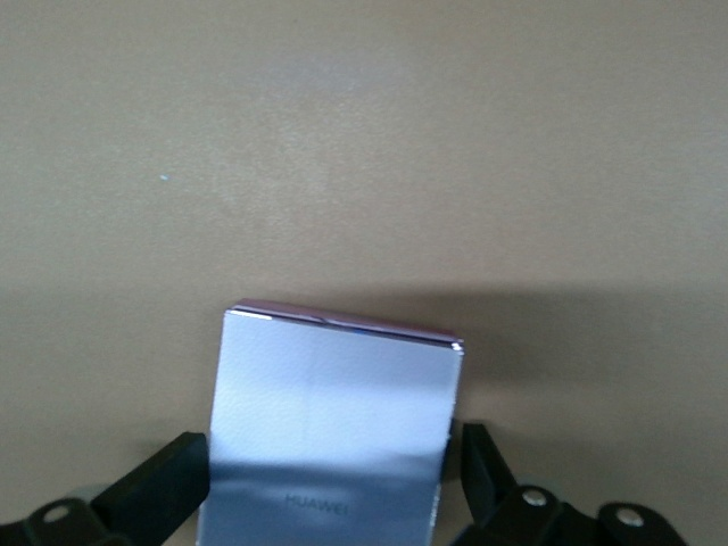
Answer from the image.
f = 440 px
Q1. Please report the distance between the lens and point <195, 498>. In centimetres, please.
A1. 13.9 centimetres

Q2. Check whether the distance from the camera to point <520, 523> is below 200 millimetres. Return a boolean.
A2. true

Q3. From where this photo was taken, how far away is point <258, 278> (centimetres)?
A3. 15.2 centimetres

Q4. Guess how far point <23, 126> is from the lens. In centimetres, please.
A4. 15.5 centimetres

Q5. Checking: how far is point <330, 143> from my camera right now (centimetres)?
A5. 14.9 centimetres

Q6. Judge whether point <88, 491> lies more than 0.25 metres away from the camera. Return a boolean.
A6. false

